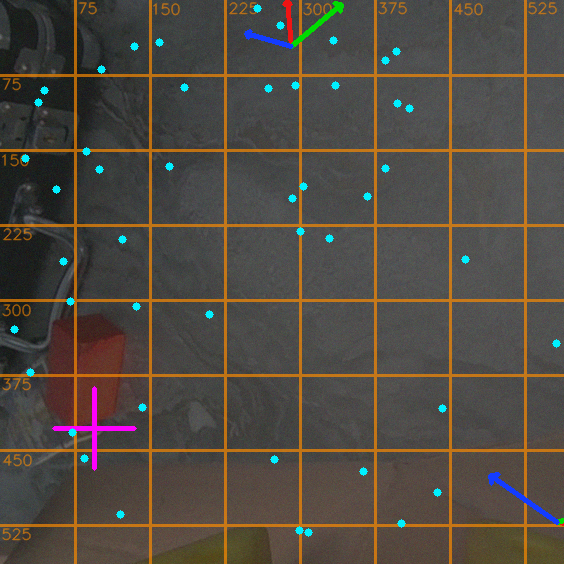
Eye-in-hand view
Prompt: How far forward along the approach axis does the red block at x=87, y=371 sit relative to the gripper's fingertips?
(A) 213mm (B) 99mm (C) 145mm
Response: (A) 213mm

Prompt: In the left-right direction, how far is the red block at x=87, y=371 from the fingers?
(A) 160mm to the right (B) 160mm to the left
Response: (B) 160mm to the left

